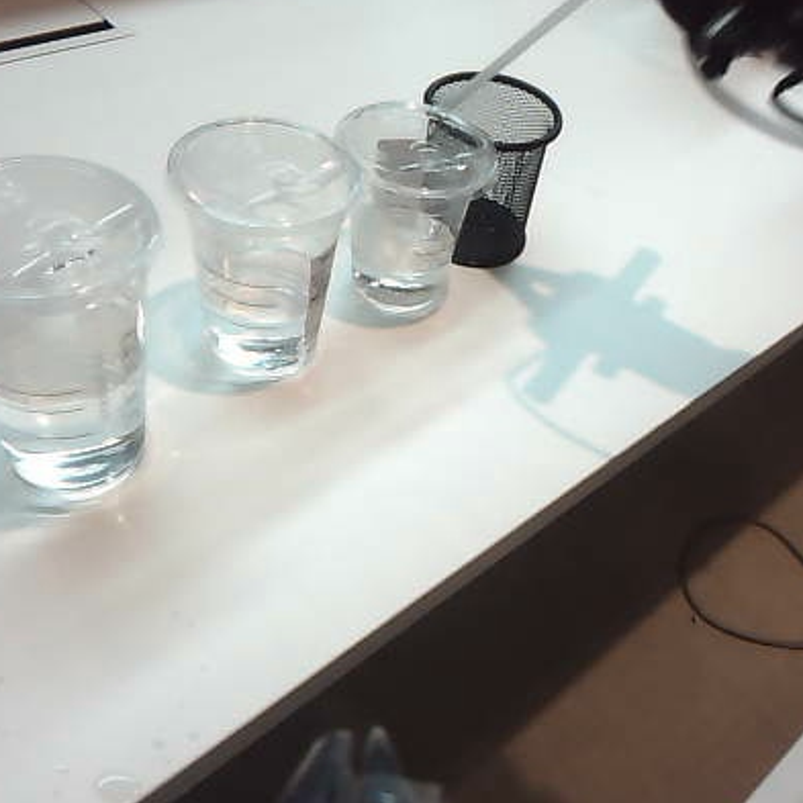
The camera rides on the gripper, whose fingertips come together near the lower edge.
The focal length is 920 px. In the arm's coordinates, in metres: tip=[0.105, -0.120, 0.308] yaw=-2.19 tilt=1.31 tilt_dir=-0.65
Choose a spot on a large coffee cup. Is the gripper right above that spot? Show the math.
Large coffee cup: pixel (37, 317)
Spot straight below the gripper: below the picture
Offset right in the picture ~ -0.136 m
Offset up in the picture ~ 0.241 m
Picture right, in the arm's axes = (cos(yaw), sin(yaw)) = (cos(-2.19), sin(-2.19)) = (-0.580, -0.814)
Picture up, in the arm's axes = (-sin(yaw), cos(yaw)) = (0.814, -0.580)
Move = offset right * picture right + offset up * picture up = -0.136 * (-0.580, -0.814) + 0.241 * (0.814, -0.580) = (0.275, -0.029) m
New position = tip + move = (0.105, -0.120) + (0.275, -0.029) = (0.380, -0.149) m
Distance to move = sqrt(0.275**2 + (-0.029)**2) = 0.277 m
Lined up (within 0.02 m)? 0.277 >= 0.02, so no
